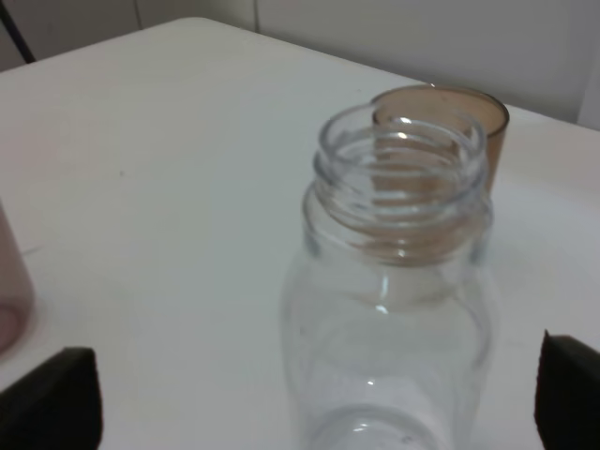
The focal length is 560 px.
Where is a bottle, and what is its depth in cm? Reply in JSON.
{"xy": [388, 337], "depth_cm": 29.3}
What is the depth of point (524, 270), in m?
0.328
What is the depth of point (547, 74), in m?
0.496
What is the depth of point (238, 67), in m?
0.628
